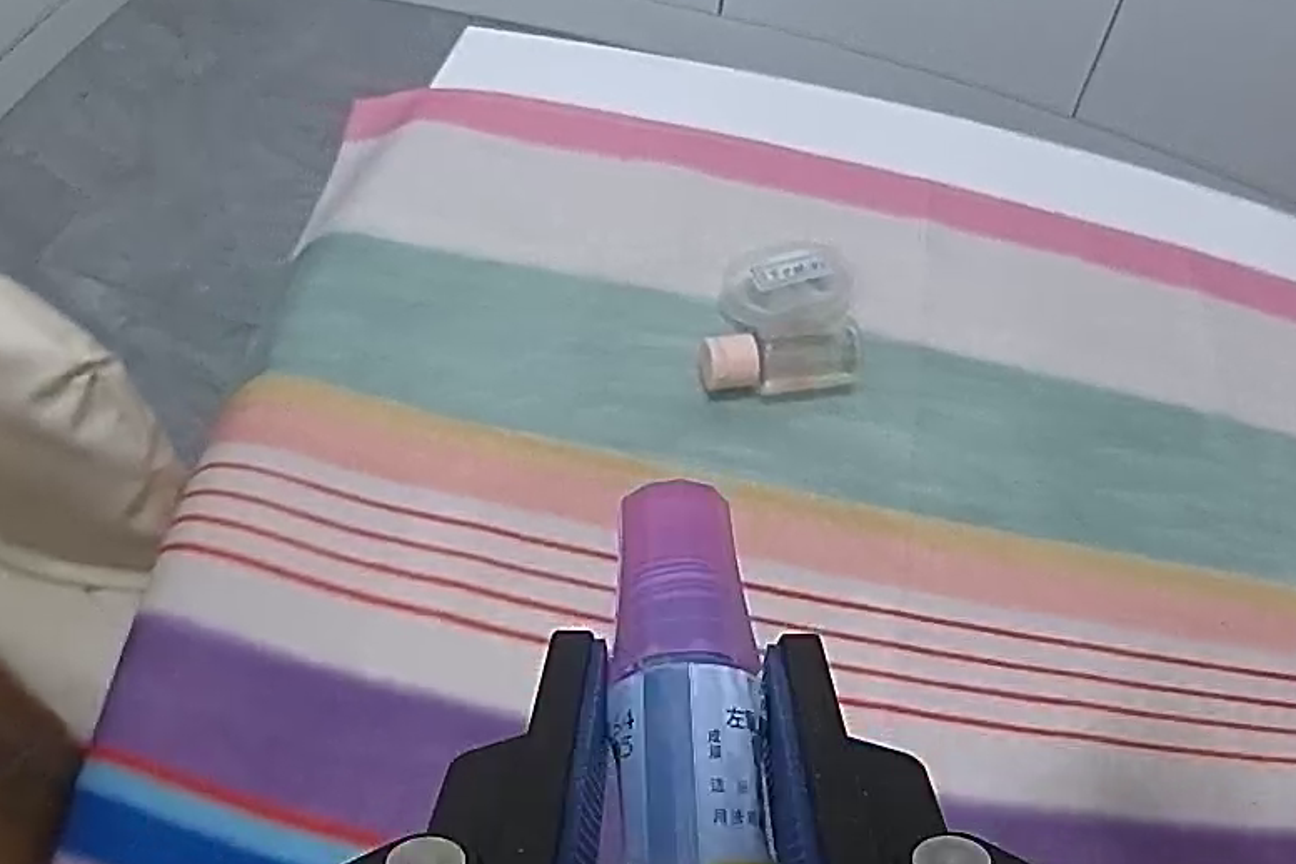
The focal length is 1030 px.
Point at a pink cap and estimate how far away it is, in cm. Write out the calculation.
Location: (676, 542)
Edge pixels: (617, 576), (739, 576)
Size in pixels = 739 − 617 = 122 px
Real size ≈ 1.5 cm
Depth = focal length × real size ÷ size in pixels = 1030 × 1.5 ÷ 122 = 12.7 cm
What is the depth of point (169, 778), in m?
0.28
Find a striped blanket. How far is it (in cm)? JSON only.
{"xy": [1111, 542], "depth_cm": 37.5}
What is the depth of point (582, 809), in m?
0.09
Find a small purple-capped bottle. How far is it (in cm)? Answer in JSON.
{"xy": [684, 678], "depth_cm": 10.8}
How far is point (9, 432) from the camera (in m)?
0.32
